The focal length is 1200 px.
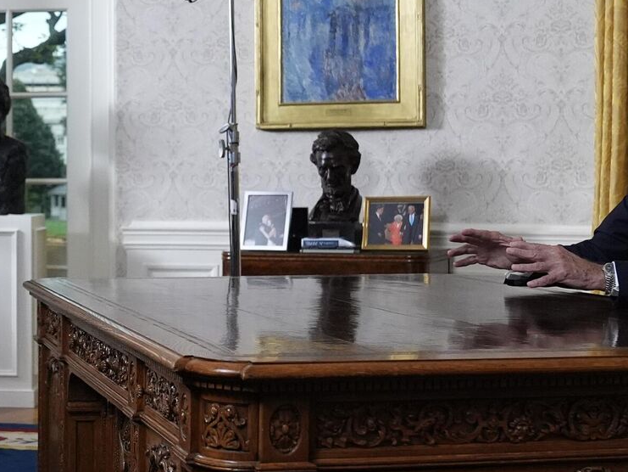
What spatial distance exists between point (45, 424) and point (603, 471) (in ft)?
5.05

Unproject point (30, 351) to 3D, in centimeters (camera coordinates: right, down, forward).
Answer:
(-122, 50, 505)

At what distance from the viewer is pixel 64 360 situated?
2378 millimetres

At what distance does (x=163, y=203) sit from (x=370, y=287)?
2955mm

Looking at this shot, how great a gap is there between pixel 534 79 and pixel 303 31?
39.3 inches

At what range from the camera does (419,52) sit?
5.19 metres

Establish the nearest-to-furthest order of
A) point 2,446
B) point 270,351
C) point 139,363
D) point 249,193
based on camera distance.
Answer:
point 270,351
point 139,363
point 2,446
point 249,193

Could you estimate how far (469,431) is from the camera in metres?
1.37

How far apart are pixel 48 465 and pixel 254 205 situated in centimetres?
245

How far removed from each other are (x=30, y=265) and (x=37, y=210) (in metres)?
0.64

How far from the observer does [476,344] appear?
143 cm

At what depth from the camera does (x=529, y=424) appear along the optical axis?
1392mm

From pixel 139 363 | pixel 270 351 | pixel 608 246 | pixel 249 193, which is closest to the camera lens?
pixel 270 351

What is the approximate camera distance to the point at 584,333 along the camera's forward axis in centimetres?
158

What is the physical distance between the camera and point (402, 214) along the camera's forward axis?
4.92 metres

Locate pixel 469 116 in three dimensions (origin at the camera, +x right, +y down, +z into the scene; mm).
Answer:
(656, -511, 5252)

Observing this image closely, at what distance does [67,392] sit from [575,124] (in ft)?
11.1

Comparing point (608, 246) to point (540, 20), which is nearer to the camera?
point (608, 246)

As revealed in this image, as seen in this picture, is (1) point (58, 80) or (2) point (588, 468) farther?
(1) point (58, 80)

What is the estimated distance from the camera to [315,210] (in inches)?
195

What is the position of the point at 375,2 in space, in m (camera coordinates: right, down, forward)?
(0.26, -1.00, 5.22)

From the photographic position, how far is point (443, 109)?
5.25 meters

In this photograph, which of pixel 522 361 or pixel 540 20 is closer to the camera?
pixel 522 361
